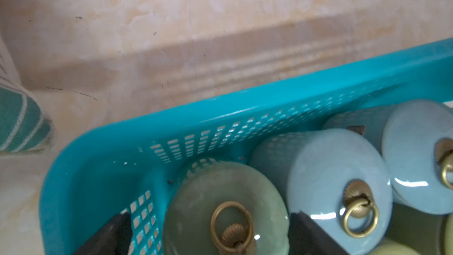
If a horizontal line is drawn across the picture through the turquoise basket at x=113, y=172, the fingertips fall below it.
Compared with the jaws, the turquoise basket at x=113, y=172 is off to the left.
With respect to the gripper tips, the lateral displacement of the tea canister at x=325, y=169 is 7.7 cm right.
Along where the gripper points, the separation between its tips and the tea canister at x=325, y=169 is 3.7 cm.
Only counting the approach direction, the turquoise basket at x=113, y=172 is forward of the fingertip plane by 3.3 cm.
